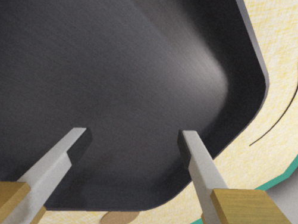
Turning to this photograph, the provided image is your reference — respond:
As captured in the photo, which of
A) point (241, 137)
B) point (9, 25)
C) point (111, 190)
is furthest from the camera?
point (241, 137)

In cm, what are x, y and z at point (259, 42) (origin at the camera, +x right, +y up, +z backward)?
(16.1, 10.1, -16.9)

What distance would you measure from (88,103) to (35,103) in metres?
0.047

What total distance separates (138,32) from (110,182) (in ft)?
0.740

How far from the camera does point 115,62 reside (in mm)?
118

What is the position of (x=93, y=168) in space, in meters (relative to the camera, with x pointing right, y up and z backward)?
(-0.085, -0.085, -0.172)

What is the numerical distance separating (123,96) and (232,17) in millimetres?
134

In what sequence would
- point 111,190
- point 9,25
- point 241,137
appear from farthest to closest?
point 241,137
point 111,190
point 9,25

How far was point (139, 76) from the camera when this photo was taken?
13.2cm

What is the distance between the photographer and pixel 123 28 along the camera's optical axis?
108mm

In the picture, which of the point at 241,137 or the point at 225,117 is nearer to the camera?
the point at 225,117

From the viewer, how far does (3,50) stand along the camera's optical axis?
90mm

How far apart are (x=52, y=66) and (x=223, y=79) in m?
0.212

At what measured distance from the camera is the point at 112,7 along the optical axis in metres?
0.099

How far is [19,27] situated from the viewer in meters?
0.087

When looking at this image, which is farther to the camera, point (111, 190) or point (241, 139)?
point (241, 139)

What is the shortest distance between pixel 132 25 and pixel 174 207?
44.1 cm

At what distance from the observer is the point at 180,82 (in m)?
0.153

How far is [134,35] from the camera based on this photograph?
0.372 feet

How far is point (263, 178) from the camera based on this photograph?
504 millimetres

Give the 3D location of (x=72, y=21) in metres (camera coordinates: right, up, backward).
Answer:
(-0.064, 0.076, -0.095)

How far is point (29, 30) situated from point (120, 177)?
216 millimetres

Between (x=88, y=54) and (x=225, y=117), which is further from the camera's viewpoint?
(x=225, y=117)
